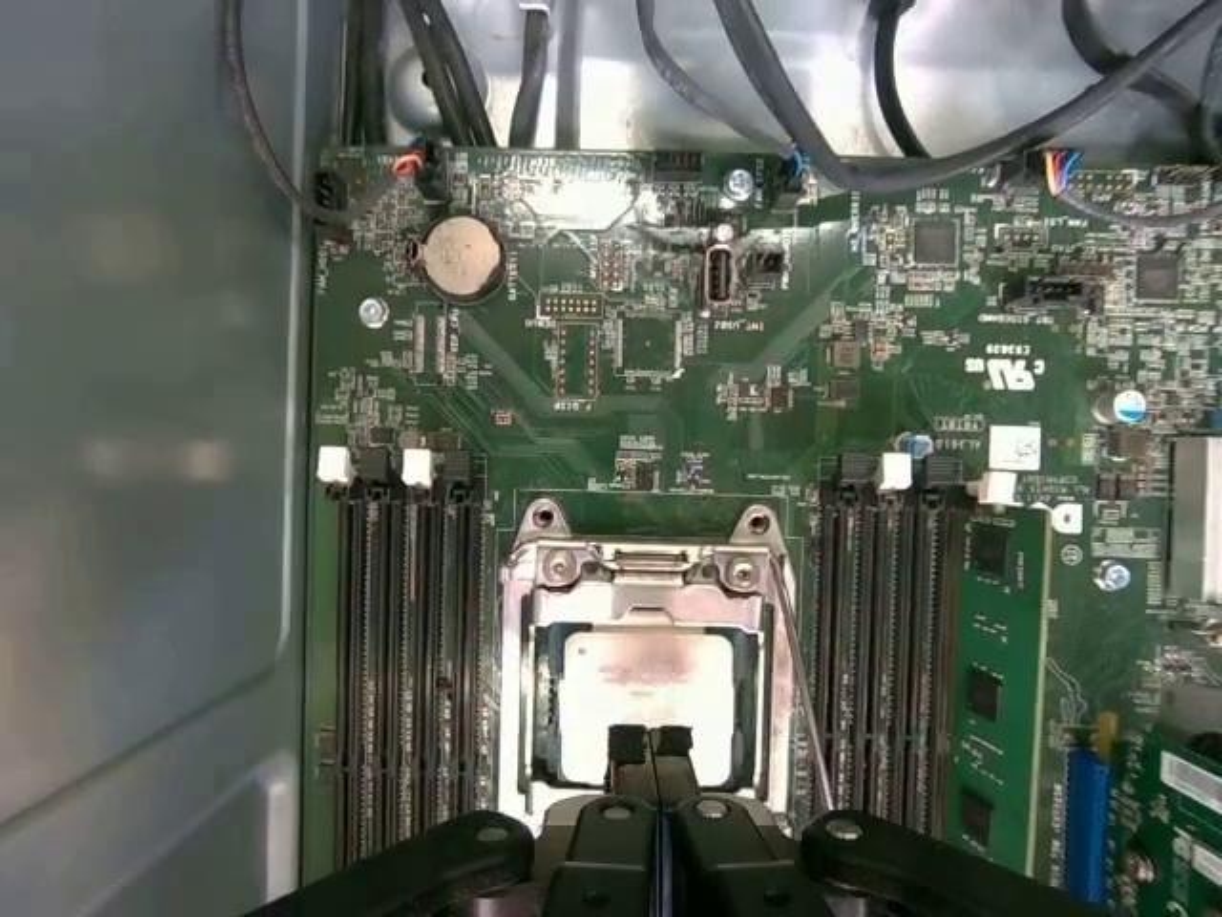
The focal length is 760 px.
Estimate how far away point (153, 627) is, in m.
0.138
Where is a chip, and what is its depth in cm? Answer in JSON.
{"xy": [982, 688], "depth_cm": 17.9}
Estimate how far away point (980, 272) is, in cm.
19.6
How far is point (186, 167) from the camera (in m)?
0.143
